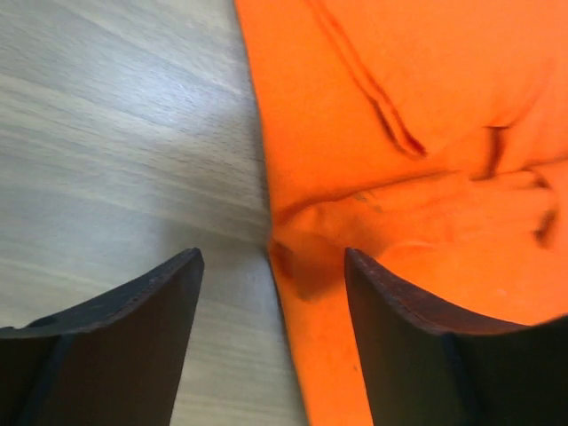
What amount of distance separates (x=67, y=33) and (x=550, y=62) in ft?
0.74

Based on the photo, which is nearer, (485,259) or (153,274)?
(153,274)

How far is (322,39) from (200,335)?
160 millimetres

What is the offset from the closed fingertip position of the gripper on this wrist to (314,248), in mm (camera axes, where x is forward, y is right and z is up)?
(13, 19, 2)

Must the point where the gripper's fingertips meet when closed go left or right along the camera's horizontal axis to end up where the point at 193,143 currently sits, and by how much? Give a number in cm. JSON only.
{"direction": "left", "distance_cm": 3.8}

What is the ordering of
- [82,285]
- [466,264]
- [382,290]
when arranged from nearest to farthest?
[382,290]
[82,285]
[466,264]

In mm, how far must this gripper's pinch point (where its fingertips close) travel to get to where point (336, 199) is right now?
46

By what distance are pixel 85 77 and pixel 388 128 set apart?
0.459ft

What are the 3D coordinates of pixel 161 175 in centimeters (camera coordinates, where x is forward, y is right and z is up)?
(16.4, -5.9, 2.0)

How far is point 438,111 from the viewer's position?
16.6 cm

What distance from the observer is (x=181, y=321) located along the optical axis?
122mm

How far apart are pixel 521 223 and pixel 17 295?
0.843ft

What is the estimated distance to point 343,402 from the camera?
0.646 ft

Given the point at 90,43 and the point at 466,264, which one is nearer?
the point at 90,43

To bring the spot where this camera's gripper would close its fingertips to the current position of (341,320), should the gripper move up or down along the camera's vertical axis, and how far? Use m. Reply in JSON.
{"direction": "down", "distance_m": 0.039}

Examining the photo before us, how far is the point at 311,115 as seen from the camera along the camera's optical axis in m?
0.16

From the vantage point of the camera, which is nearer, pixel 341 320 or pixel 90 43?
pixel 90 43

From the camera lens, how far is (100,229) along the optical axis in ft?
0.54

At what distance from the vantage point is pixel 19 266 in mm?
161

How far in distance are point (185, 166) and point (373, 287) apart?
4.17 inches

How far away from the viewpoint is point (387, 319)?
91 millimetres

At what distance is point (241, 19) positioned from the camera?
15.0 centimetres

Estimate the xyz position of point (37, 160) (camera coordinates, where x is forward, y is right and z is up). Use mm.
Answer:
(153, -111, 26)

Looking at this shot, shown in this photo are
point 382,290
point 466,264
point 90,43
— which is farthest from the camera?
point 466,264

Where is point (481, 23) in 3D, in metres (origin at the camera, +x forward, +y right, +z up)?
(0.167, 0.095, 0.095)

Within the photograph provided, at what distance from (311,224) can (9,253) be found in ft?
0.46

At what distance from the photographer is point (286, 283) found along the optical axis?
0.18 metres
